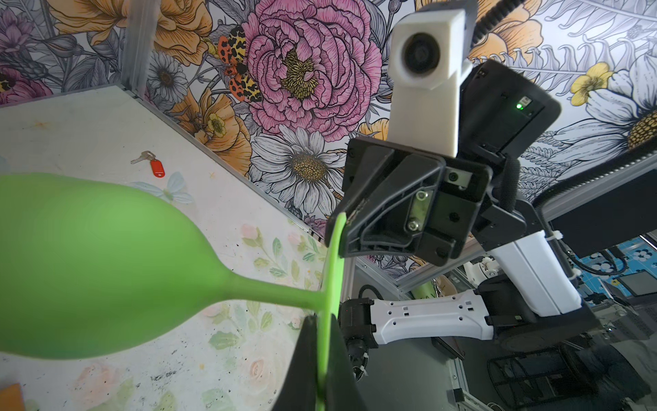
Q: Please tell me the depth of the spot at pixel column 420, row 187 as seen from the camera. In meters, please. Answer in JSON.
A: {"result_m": 0.145}
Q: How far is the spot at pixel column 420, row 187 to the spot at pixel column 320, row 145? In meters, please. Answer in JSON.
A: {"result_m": 0.524}
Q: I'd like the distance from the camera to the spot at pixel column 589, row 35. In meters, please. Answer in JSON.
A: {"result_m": 0.424}
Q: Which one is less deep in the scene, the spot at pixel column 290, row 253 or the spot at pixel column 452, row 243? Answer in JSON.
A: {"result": "spot at pixel column 452, row 243"}
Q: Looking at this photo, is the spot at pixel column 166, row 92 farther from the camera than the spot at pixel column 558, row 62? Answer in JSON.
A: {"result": true}
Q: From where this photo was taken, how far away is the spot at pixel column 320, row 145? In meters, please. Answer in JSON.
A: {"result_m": 0.647}
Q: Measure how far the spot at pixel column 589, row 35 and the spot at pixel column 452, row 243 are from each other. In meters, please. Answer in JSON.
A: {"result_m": 0.568}
